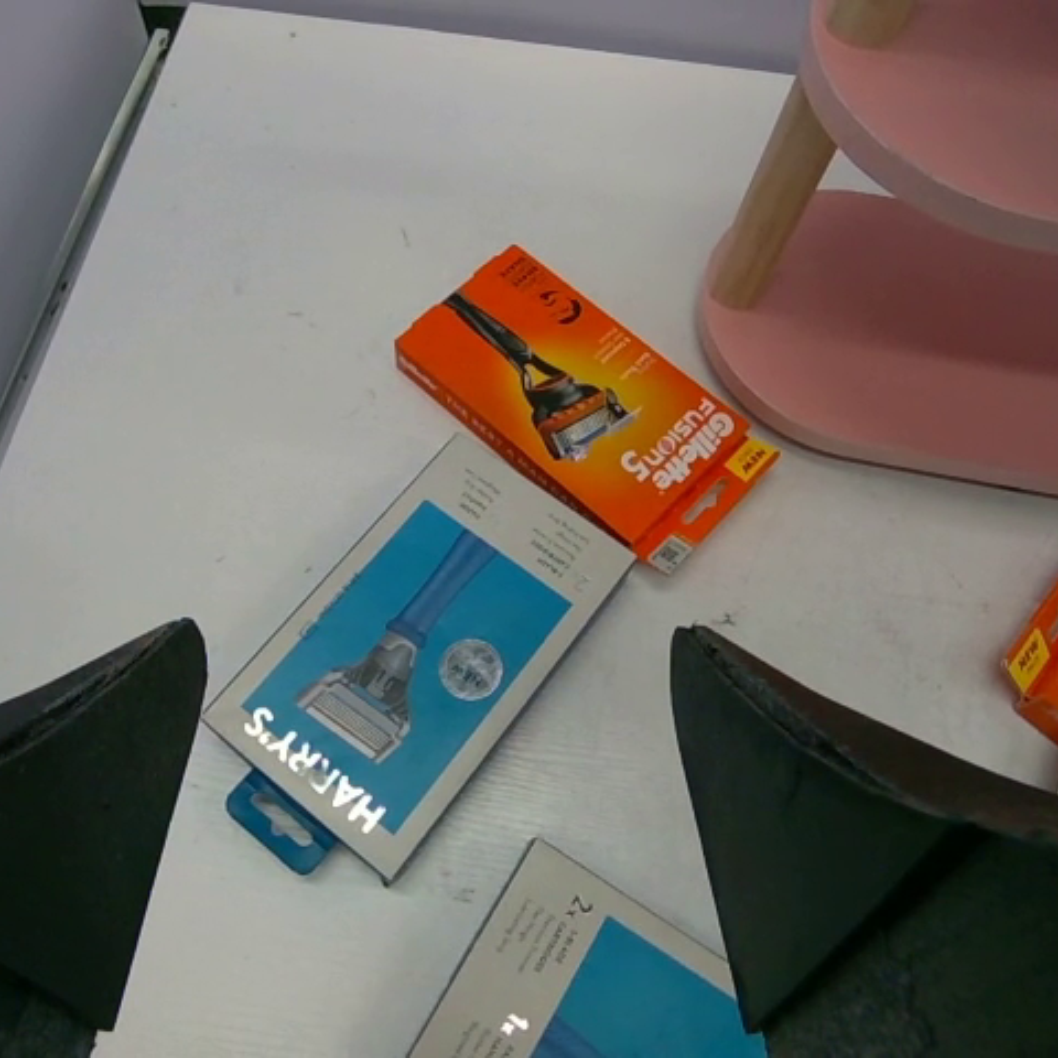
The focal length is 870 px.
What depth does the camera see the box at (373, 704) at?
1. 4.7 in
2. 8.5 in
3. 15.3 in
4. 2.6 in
3. 15.3 in
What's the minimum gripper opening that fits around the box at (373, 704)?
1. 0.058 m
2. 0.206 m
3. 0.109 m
3. 0.109 m
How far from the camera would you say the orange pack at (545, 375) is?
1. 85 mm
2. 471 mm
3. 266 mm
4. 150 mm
2. 471 mm
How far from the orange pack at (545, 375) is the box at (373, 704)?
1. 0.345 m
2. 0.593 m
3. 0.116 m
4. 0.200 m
4. 0.200 m
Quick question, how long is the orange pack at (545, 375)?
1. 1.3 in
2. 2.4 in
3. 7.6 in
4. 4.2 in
3. 7.6 in
